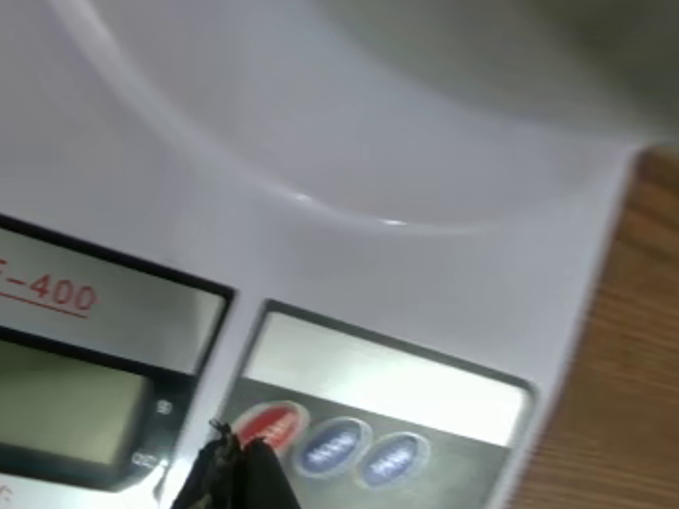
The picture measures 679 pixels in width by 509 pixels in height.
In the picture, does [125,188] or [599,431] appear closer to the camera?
[125,188]

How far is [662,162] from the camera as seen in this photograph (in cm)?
19.0

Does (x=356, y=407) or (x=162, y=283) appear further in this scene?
(x=356, y=407)

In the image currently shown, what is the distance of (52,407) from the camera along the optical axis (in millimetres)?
103

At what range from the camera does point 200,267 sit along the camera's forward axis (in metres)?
0.109

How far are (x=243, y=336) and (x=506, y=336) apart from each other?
0.190 feet

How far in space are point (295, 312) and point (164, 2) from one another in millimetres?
58

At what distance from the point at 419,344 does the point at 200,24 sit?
0.245 ft

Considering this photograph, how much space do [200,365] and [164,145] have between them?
0.130 ft

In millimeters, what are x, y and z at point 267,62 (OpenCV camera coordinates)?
(-11, -29, 95)

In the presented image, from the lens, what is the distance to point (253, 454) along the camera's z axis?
0.283 ft

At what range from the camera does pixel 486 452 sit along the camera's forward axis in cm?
14.5

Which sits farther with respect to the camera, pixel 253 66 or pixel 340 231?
pixel 340 231

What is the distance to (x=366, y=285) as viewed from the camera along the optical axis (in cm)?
12.3

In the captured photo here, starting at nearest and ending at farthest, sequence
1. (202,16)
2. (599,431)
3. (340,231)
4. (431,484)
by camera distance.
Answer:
(202,16) < (340,231) < (431,484) < (599,431)

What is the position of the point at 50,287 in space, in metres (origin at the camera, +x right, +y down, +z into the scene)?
(-0.047, 0.005, 0.099)

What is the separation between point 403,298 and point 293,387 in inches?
1.08

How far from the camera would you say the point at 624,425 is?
0.193 meters

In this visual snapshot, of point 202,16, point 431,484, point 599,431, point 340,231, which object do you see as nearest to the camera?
point 202,16

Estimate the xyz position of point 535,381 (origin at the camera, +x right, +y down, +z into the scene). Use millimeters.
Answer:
(42, 28, 147)

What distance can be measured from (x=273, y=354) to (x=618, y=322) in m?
0.113

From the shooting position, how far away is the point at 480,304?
13.6 cm

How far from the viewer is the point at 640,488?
19.9 cm
